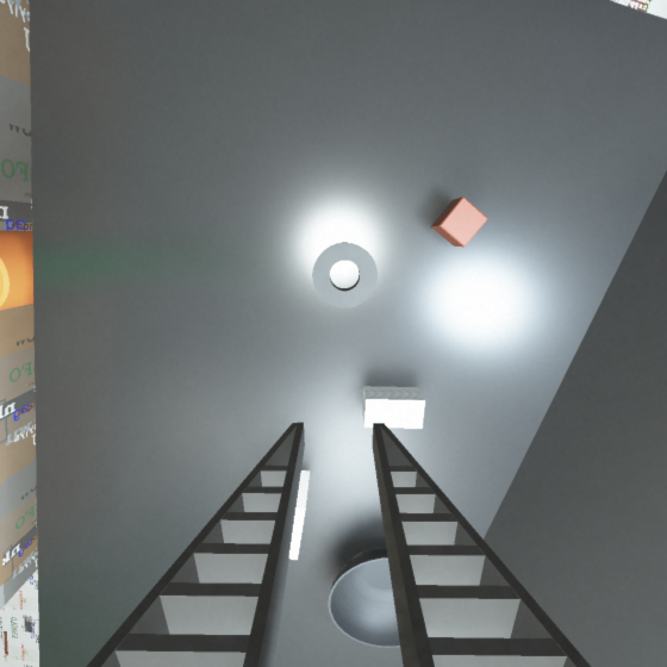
the spot at (281, 113) in-plane TCP correction ... 2.2 in to the left, 6.7 in up
gripper-frame in-plane fingertip move to the block located at (459, 222) ... 4.6 in to the right, 2.7 in up
closer object to fingertips the spot at (85, 156) vs the roll of tape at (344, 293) ... The roll of tape
the block located at (393, 406) L/R of the gripper ... Right
end effector tip to the spot at (187, 249) distance ... 12.6 in
TCP to the block located at (459, 222) along tool axis ... 9.4 in
